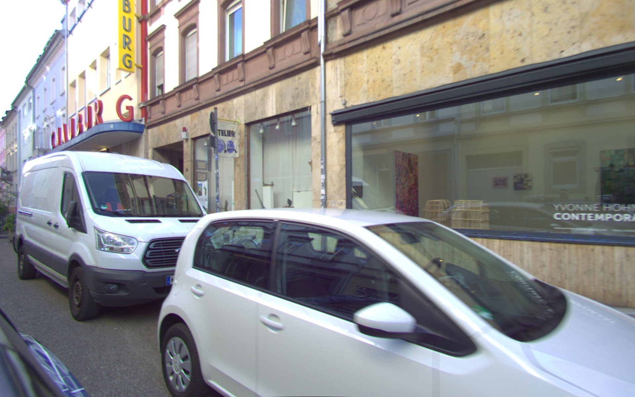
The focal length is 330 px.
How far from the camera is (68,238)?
4.56 metres

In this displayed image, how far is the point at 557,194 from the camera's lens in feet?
28.3

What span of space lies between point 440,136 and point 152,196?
863 centimetres

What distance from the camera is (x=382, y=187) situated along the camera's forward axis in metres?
8.04

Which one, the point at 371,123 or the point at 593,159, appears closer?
the point at 371,123

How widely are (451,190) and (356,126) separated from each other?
504 centimetres

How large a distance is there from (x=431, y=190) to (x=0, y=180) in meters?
62.0

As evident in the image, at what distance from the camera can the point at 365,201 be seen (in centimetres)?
726

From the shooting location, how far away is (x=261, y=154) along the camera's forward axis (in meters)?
9.49

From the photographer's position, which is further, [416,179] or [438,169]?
[438,169]

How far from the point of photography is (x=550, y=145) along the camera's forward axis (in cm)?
871

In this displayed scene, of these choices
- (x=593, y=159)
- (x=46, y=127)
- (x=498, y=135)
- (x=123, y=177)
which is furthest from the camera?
(x=46, y=127)

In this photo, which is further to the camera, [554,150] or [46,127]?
[46,127]

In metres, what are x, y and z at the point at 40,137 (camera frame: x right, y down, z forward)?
(-22.99, -4.91, 27.94)

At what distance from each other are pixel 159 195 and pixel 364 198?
13.8ft

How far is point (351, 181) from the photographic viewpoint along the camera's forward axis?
6.64 m

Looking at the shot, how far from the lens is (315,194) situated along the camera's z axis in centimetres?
822

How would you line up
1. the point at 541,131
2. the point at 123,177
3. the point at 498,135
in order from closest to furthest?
the point at 123,177
the point at 541,131
the point at 498,135

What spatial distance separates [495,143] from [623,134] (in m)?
2.72

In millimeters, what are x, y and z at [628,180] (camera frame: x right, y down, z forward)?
(7407, -375, 7742)

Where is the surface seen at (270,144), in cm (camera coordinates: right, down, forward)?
(-120, -148, 943)

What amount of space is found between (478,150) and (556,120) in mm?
1988

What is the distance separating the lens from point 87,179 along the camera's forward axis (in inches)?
199
